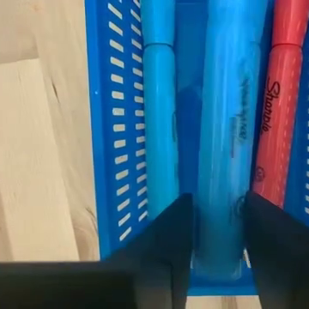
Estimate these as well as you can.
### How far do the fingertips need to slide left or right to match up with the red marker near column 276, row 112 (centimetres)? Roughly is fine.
right: 3 cm

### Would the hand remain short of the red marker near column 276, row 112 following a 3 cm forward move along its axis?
yep

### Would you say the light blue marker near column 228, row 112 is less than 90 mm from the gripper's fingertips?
yep

